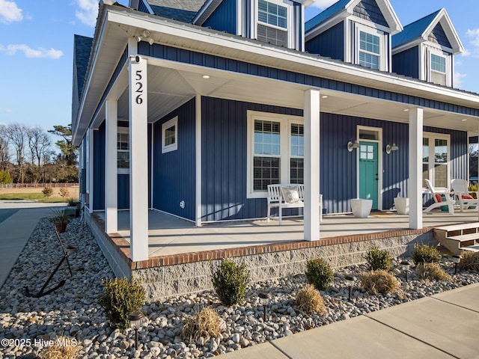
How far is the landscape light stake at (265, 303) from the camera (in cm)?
296.7
